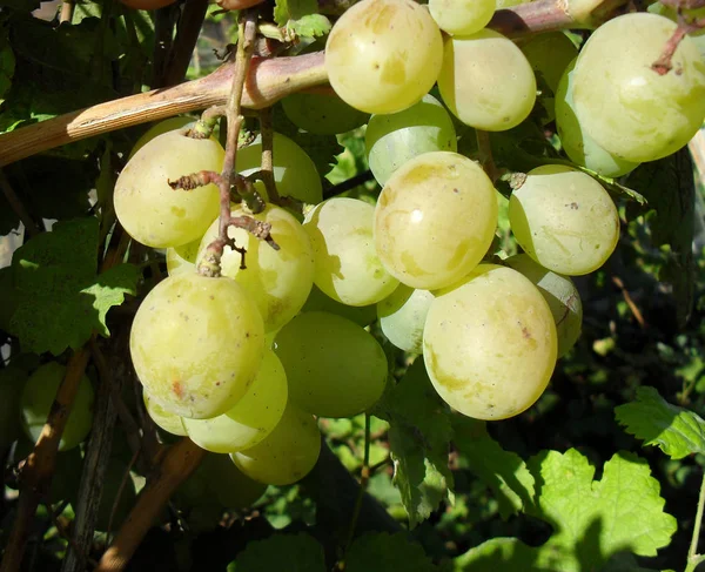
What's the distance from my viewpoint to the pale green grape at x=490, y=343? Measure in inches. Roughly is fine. 7
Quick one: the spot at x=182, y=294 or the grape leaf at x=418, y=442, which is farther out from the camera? grape leaf at x=418, y=442
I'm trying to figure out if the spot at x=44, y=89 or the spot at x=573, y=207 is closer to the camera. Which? spot at x=573, y=207
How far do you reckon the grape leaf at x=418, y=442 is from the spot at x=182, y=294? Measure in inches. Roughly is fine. 3
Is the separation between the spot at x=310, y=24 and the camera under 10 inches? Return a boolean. true
